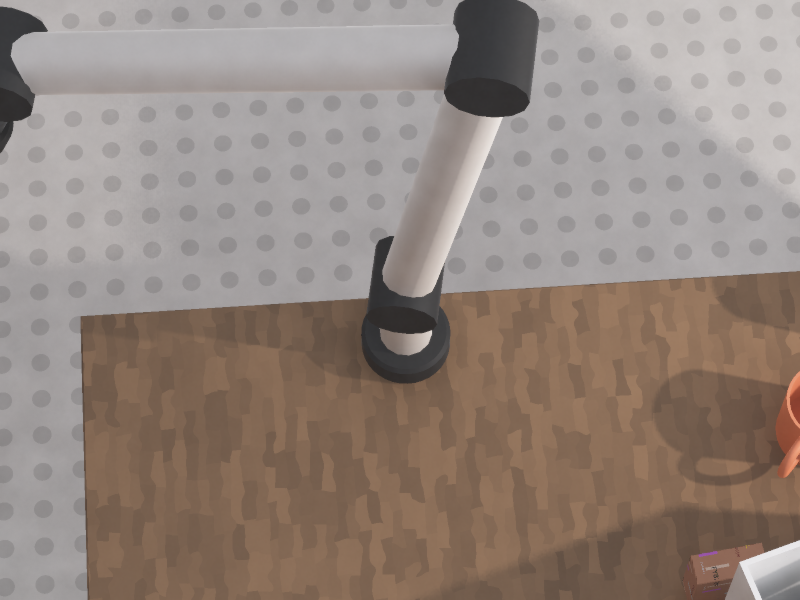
So how far is the box at (715, 571) from the mug at (789, 428)? (in feet) Tell me briefly.
The distance of the box at (715, 571) from the mug at (789, 428) is about 0.6ft.

I'd like the distance from the camera to the box at (715, 571). (in feet) Tell me briefly.
The depth of the box at (715, 571) is 8.6ft.

How far would I have to move to get from point (409, 337) to point (411, 476) in a straight line? (in feet) Tell me briefly.
The straight-line distance between point (409, 337) and point (411, 476) is 0.5ft.

which one is more distant point (411, 476) or point (466, 145)
Tell me briefly.
Looking at point (411, 476) and point (466, 145), the one further back is point (411, 476).

Where along the depth axis is the mug at (789, 428), counting from the camera? (in feet) Tell me briefly.
The distance between the lens and the mug at (789, 428) is 8.9ft.

In this picture, how far from the camera is point (391, 348)? (in feet) Tell me briefly.
From the viewpoint of this photo, point (391, 348) is 9.0ft away.

What's nearer the camera in this picture, point (498, 142) or point (409, 337)? Tell me briefly.
For point (498, 142) versus point (409, 337), closer to the camera is point (409, 337).

whats closer to the camera point (738, 35) or point (383, 356)
Tell me briefly.
Checking point (738, 35) against point (383, 356), the one with less depth is point (383, 356).

